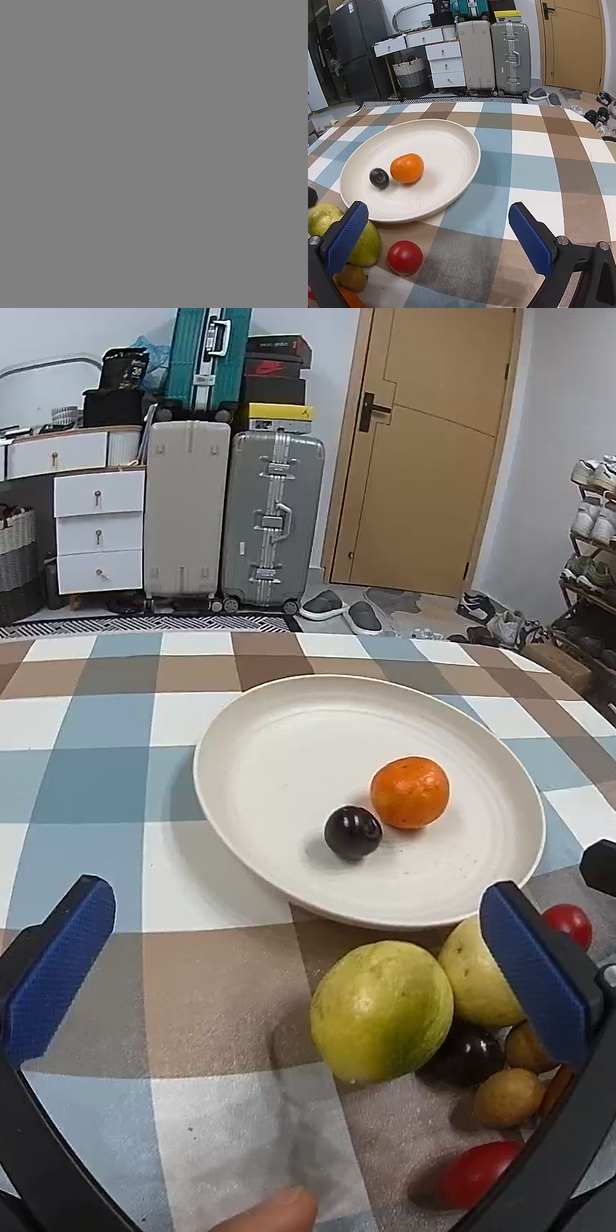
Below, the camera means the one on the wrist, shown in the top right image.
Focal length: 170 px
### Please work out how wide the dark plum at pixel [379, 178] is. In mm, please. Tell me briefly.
It's about 30 millimeters across.

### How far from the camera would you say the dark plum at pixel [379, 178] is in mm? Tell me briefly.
That's 205 millimeters.

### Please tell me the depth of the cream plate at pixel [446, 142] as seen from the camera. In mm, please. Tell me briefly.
Around 265 millimeters.

